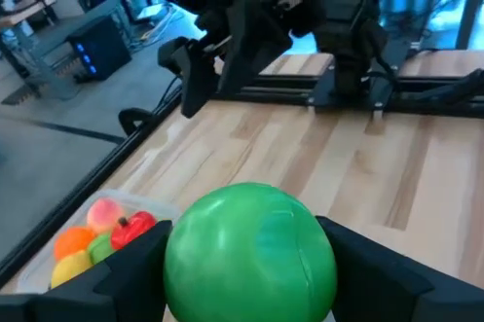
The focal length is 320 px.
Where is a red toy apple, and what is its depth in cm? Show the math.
Location: (134, 225)
Opposite edges: (111, 239), (149, 214)
Span in pixels = √((149 - 111)² + (239 - 214)²) = 45 px
Actual span ≈ 5.0 cm
Depth = focal length × actual span / span in pixels = 320 × 5.0 / 45 = 35.6 cm
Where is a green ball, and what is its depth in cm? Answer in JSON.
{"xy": [251, 270], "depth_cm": 6.9}
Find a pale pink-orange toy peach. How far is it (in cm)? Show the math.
Location: (106, 212)
Opposite edges: (91, 228), (116, 202)
Span in pixels = √((116 - 91)² + (228 - 202)²) = 36 px
Actual span ≈ 4.6 cm
Depth = focal length × actual span / span in pixels = 320 × 4.6 / 36 = 40.9 cm
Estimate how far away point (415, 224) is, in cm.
35.5
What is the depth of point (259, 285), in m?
0.068
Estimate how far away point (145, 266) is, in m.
0.074
